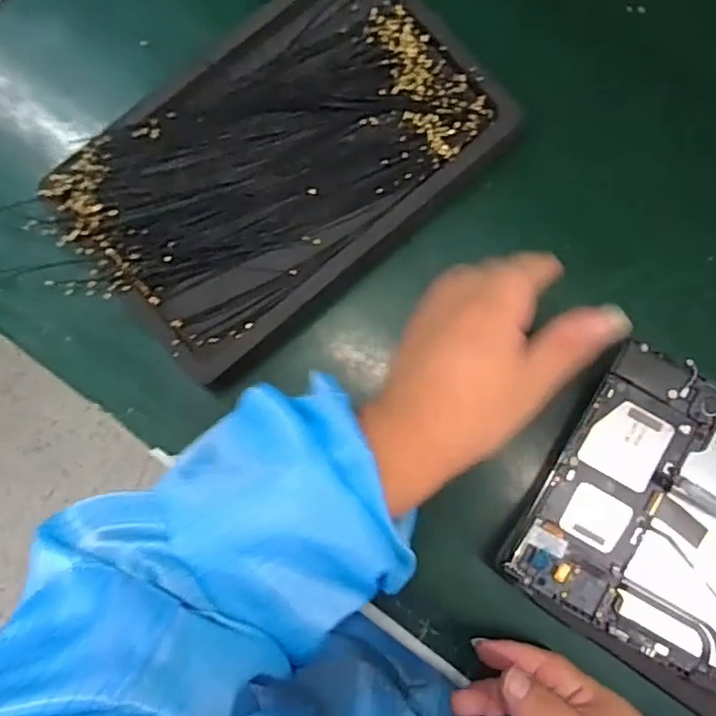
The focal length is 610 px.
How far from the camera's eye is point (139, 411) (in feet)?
1.271

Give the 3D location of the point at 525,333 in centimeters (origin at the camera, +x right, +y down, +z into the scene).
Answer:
(8.1, -1.0, 28.3)

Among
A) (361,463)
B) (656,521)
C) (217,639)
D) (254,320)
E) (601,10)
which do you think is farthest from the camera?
(601,10)

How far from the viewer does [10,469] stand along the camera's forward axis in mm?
1229

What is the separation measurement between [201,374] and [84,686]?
19.7cm

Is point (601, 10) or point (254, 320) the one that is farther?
point (601, 10)

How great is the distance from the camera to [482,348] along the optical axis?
0.897ft

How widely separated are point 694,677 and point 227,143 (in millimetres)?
404

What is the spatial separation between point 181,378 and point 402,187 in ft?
0.566

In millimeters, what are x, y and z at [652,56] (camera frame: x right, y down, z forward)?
(197, -197, 400)

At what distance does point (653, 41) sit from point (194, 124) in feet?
0.978

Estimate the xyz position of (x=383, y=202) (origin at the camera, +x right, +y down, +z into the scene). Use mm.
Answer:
(19, -90, 376)

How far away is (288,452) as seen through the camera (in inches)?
10.24

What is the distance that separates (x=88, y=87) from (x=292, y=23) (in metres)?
0.131

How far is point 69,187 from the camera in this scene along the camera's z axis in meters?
0.394

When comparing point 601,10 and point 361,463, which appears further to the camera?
point 601,10

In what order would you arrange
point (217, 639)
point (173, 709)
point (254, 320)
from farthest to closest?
point (254, 320)
point (217, 639)
point (173, 709)

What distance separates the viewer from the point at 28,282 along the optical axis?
0.407m

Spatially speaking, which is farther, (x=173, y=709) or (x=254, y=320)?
(x=254, y=320)

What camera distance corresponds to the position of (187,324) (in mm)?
381

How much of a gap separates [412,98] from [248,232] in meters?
0.126

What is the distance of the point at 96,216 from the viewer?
0.390m

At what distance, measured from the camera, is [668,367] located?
31.9 centimetres
